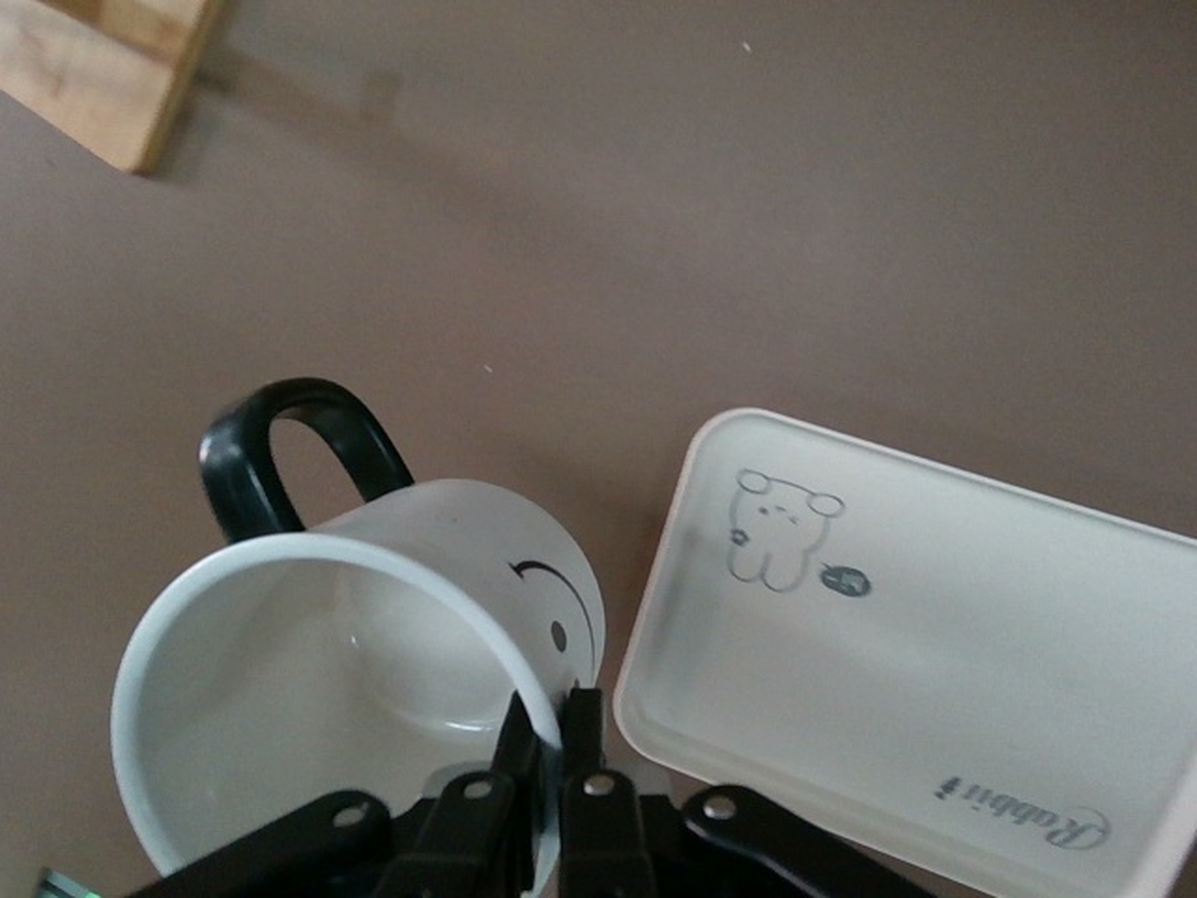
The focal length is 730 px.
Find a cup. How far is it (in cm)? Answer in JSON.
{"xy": [350, 653], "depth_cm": 23.1}
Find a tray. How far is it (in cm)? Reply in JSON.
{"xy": [937, 655], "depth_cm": 39.6}
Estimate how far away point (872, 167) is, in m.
0.374
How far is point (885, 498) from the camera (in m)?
0.392
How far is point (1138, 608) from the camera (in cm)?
37.0
